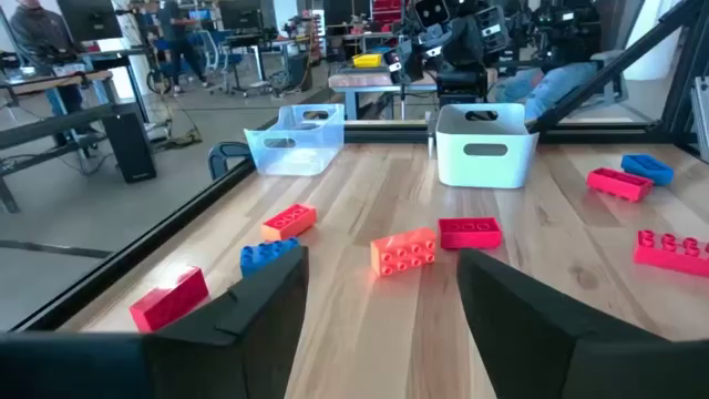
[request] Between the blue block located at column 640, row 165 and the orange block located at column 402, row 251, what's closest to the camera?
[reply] orange block
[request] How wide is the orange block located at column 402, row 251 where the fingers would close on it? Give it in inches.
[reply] 1.4
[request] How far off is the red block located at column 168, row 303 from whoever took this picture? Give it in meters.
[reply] 0.312
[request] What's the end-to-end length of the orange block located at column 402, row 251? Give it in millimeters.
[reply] 66
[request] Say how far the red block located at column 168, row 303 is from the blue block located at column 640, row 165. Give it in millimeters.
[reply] 620
